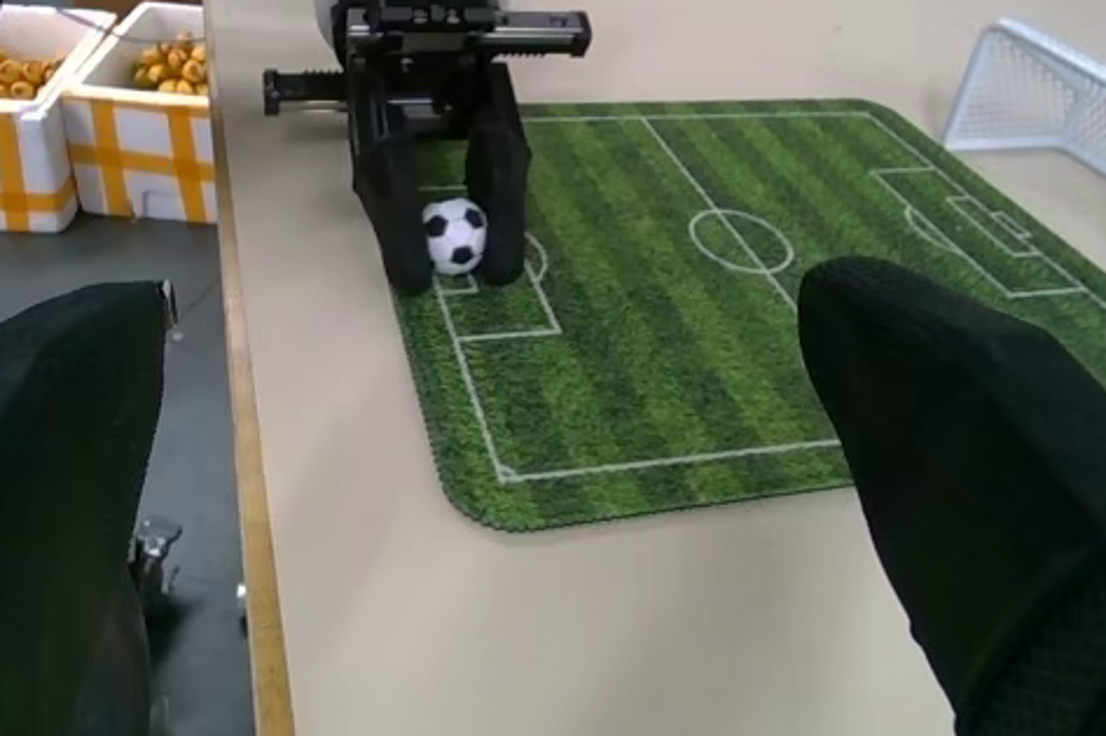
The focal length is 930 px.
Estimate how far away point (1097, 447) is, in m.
0.064
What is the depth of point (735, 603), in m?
0.185
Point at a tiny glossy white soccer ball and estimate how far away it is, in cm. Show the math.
Pixel: (454, 220)
Endpoints: (454, 199), (454, 274)
Span in the image = 274 − 199 = 75 px
Physical span ≈ 2.1 cm
Distance from the camera = focal length × physical span / span in the image = 930 × 2.1 / 75 = 26.0 cm
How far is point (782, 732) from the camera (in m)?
0.163
